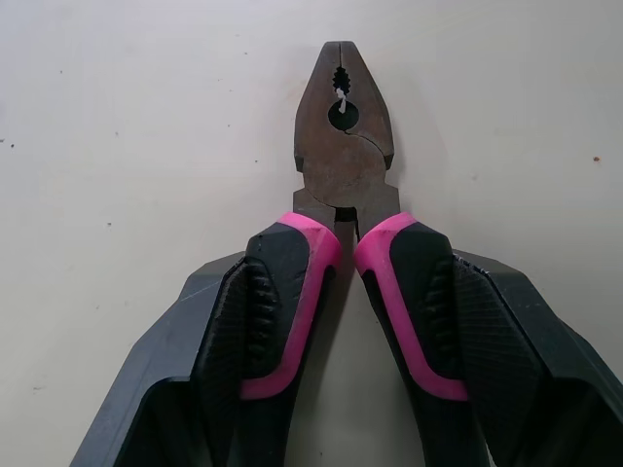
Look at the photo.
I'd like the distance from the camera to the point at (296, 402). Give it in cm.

9.2

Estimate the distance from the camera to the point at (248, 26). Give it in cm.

13.1

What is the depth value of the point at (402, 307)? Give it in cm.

7.7

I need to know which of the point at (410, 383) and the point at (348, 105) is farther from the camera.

point at (348, 105)

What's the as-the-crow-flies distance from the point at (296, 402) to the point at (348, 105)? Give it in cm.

7.7

